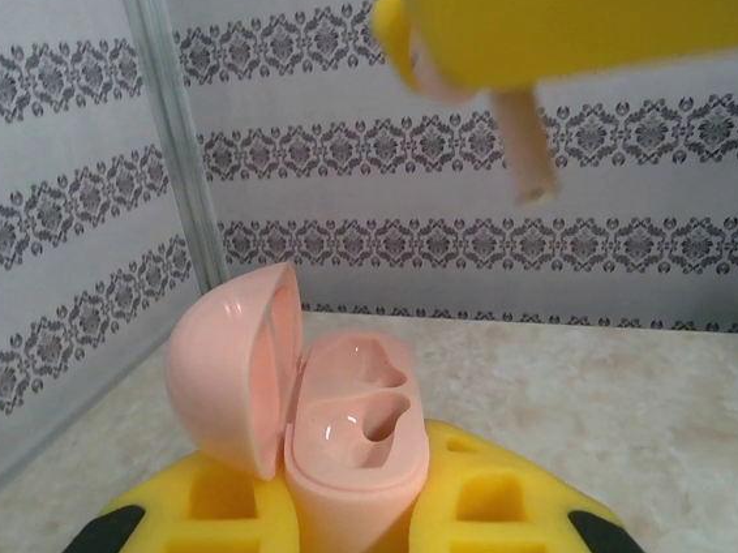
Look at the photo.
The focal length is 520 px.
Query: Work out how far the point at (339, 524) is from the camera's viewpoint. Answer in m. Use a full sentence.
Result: From the viewpoint of this photo, the point at (339, 524) is 0.065 m away.
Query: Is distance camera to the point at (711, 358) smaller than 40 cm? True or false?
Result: false
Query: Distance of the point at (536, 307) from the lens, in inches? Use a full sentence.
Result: Relative to the camera, the point at (536, 307) sits at a depth of 26.9 in.
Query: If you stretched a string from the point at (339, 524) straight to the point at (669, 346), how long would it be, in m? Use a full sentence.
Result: The point at (339, 524) and the point at (669, 346) sit about 0.583 m from each other.
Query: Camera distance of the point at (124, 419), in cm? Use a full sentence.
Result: The point at (124, 419) lies at roughly 53.1 cm from the camera.
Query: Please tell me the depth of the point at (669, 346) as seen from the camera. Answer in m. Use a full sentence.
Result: The estimated depth of the point at (669, 346) from the camera is 0.550 m.
